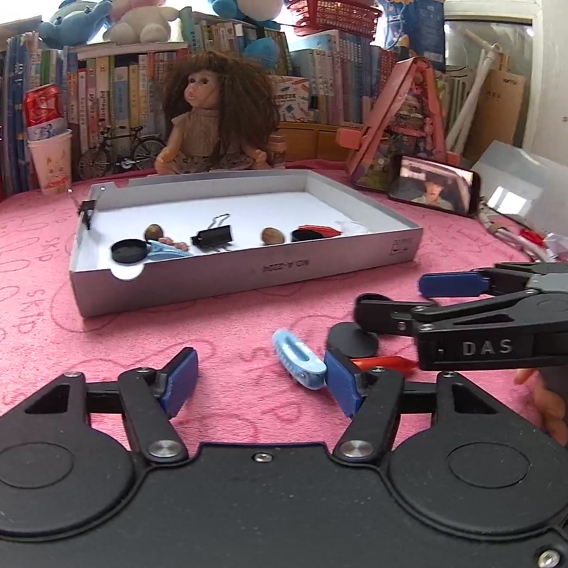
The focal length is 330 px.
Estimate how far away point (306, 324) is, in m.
0.21
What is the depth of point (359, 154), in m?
0.51
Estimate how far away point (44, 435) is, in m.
0.05
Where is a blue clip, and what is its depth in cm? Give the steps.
Location: (298, 358)
Opposite edges: (287, 371), (310, 348)
Size in the image = sqrt((310 - 287)^2 + (371 - 348)^2) = 33 px
Physical size ≈ 1.6 cm
Depth = focal length * physical size / size in the image = 330 * 1.6 / 33 = 16.0 cm
